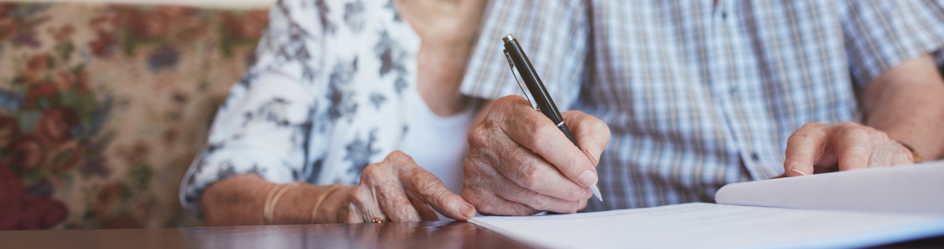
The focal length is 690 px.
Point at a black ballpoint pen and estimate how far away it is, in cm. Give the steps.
Position in the image: (537, 91)
Edge pixels: (505, 36), (601, 199)
Size in the image = √((601 − 505)² + (199 − 36)²) = 189 px
Real size ≈ 12.7 cm
Distance = focal length × real size ÷ size in the image = 690 × 12.7 ÷ 189 = 46.4 cm
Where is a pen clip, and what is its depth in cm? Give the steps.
Position in the image: (519, 81)
Edge pixels: (503, 49), (535, 110)
Size in the image = √((535 − 503)² + (110 − 49)²) = 69 px
Real size ≈ 4.7 cm
Distance = focal length × real size ÷ size in the image = 690 × 4.7 ÷ 69 = 47.0 cm
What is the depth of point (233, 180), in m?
0.660
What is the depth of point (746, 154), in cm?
69.5
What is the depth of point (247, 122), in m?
0.716
